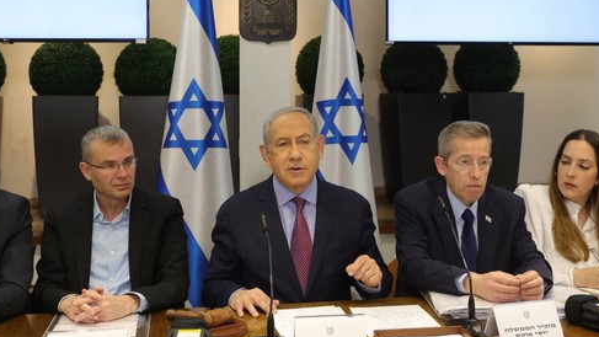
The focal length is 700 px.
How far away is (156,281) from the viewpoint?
2.63 metres

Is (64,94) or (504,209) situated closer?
(504,209)

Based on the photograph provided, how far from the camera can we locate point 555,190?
2.99 metres

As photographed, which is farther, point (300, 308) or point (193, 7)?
point (193, 7)

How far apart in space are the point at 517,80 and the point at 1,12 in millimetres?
3055

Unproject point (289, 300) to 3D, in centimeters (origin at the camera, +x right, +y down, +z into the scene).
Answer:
(-3, 46, 244)

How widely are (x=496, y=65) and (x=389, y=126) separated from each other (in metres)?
0.72

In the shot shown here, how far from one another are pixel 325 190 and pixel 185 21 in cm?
144

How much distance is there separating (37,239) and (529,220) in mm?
2621

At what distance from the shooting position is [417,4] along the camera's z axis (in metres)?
4.00

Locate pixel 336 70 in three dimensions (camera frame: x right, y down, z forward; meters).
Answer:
(0.19, -0.51, 3.70)

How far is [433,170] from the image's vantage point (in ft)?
13.7

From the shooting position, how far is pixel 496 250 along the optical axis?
259 centimetres

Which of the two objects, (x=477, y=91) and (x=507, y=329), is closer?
(x=507, y=329)

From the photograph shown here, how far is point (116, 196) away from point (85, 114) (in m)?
1.24

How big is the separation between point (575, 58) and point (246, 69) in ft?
8.71

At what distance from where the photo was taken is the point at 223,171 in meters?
3.56

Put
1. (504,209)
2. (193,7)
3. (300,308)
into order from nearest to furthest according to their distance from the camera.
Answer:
(300,308), (504,209), (193,7)

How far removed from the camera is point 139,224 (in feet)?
8.73

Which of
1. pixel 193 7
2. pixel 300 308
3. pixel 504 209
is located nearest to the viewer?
pixel 300 308

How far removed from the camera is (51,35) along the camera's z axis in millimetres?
3671

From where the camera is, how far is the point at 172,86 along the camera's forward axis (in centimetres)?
357

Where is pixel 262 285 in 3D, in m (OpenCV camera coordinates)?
(-0.13, 0.42, 2.48)
